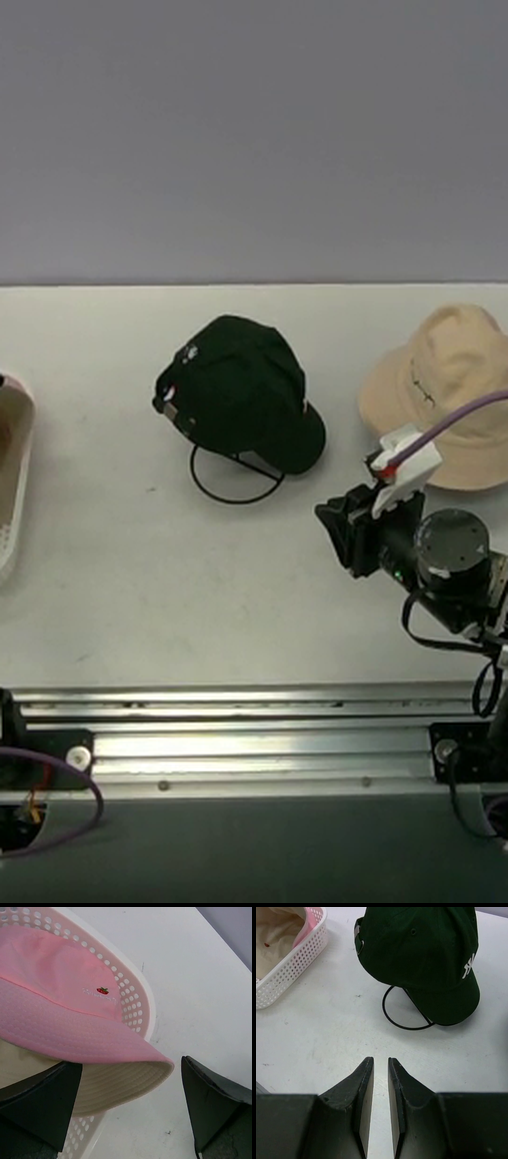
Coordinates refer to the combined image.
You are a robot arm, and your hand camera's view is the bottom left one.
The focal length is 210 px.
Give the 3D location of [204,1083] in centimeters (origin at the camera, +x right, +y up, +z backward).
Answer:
(3.7, -2.4, -9.6)

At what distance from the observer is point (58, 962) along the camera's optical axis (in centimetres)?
24.8

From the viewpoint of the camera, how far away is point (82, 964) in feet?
0.861

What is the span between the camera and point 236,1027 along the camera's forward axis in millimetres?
446

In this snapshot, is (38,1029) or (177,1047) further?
(177,1047)

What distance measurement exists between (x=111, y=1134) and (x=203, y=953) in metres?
0.389

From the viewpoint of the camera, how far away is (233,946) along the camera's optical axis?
45.6 cm

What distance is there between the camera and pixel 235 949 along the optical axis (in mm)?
460

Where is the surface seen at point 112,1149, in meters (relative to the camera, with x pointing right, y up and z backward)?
(-0.021, -0.187, -0.329)

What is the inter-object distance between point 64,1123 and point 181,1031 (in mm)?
313

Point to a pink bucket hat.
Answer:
(51, 996)

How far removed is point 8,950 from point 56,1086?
184 millimetres

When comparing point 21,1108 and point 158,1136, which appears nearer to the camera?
point 21,1108

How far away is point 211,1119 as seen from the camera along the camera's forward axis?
0.086 meters

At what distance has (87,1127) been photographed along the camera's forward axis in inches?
9.84

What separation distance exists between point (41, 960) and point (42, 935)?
0.037 m

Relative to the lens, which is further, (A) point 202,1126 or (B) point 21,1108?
(A) point 202,1126

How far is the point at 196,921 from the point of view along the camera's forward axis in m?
0.420

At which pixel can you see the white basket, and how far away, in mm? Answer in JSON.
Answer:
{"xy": [140, 996], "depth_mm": 272}
